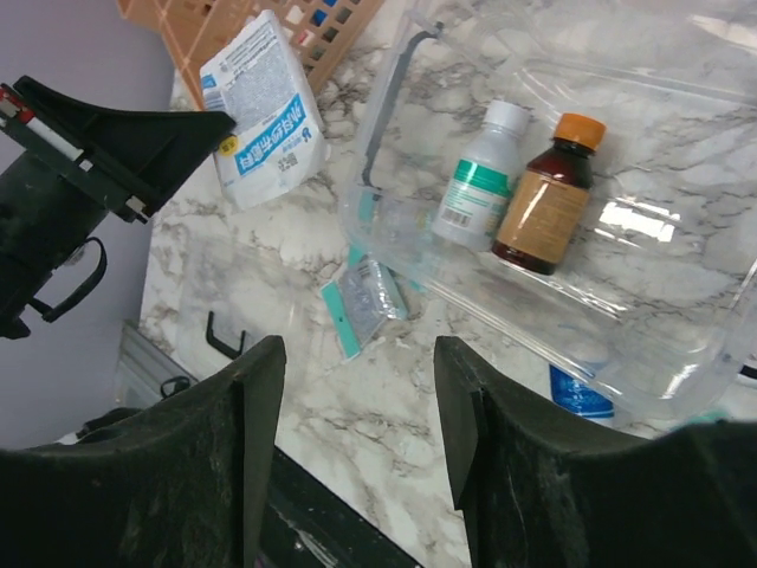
Question: Considering only horizontal position, should the brown bottle at pixel (550, 200) be moved right or left to be centred in the frame?
Answer: Left.

Question: The white gauze pack stays put; if you carried the brown bottle at pixel (550, 200) there, would you move it right or left across the image?
Answer: Left.

Question: The white gauze pack stays put; if you carried the white bottle at pixel (490, 166) there, would you move it right or left across the image?
Answer: Left.

Question: Left or right: which way does the orange cap at pixel (580, 129) travel to reach the white gauze pack in this shot?
Answer: Left.

